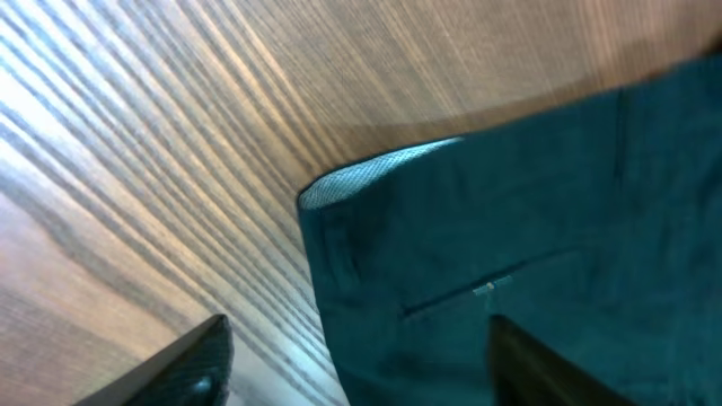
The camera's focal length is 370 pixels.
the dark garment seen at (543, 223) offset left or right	4.2 inches right
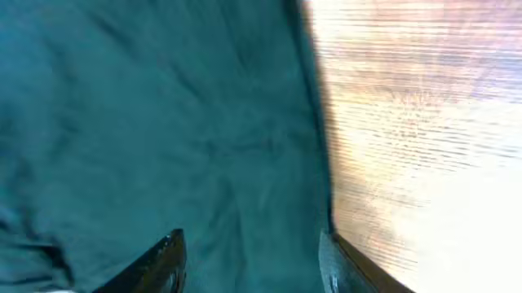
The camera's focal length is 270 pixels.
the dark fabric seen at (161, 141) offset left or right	2.3 inches left
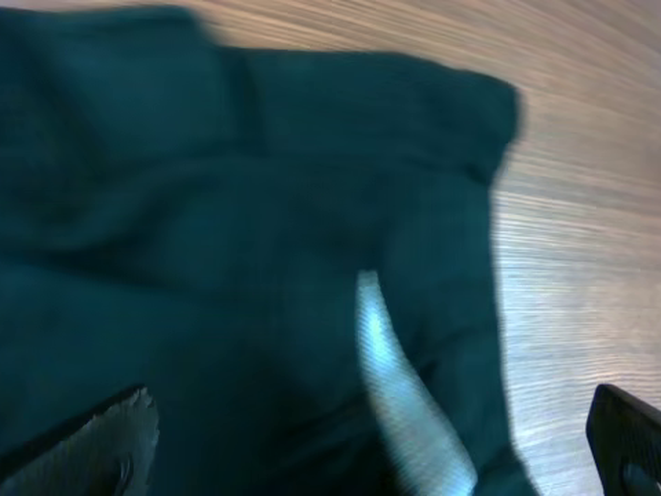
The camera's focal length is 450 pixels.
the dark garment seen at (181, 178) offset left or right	3.1 inches left
